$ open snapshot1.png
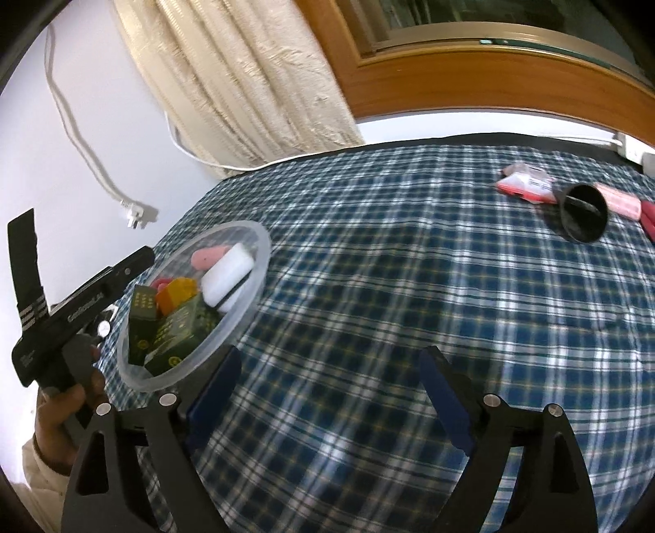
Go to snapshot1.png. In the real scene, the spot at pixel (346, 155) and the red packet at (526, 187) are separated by 32.1 centimetres, point to point.
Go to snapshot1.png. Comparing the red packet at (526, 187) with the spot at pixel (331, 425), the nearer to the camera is the spot at pixel (331, 425).
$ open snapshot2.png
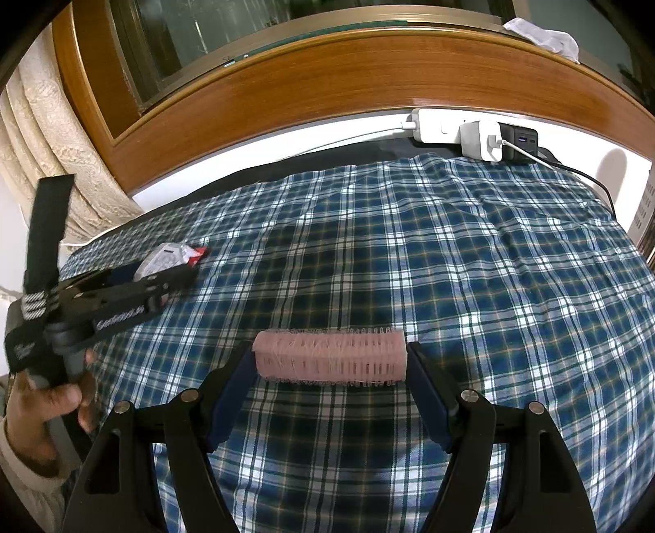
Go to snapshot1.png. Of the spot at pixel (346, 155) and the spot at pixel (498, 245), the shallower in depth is the spot at pixel (498, 245).
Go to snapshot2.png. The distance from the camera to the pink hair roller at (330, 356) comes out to 10.5 centimetres.
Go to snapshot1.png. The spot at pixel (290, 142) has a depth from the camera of 47.3 centimetres.
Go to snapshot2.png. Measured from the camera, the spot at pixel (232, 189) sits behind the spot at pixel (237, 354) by 21.6 centimetres.
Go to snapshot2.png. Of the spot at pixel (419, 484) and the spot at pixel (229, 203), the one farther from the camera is the spot at pixel (229, 203).
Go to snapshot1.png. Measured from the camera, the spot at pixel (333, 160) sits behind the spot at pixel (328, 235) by 16.7 centimetres.
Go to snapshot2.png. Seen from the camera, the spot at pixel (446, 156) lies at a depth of 24.3 centimetres.
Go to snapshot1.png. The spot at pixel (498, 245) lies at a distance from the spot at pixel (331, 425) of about 18.0 centimetres.
